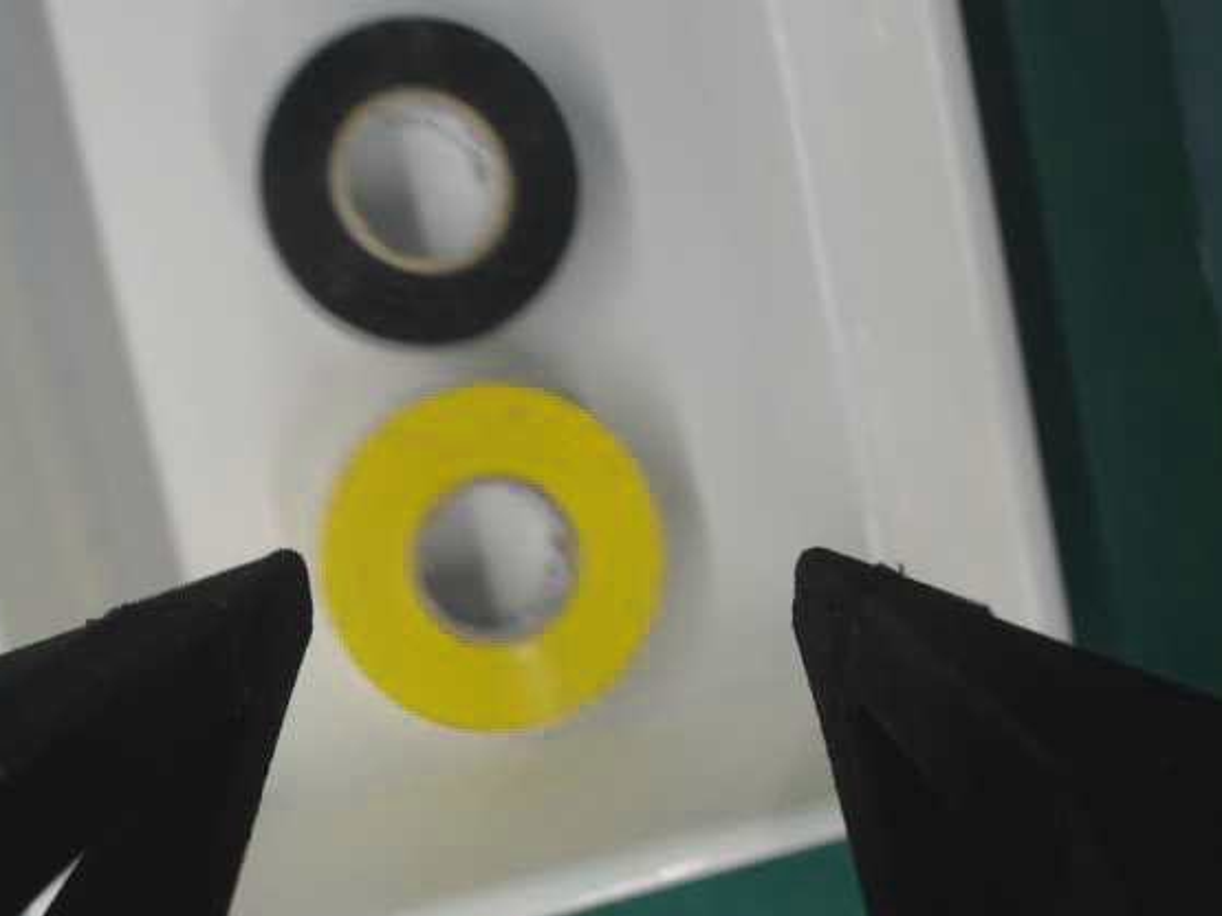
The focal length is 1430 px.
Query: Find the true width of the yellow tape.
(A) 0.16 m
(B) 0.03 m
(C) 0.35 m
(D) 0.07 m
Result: (D) 0.07 m
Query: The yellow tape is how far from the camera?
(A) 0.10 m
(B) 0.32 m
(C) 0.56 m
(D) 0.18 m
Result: (B) 0.32 m
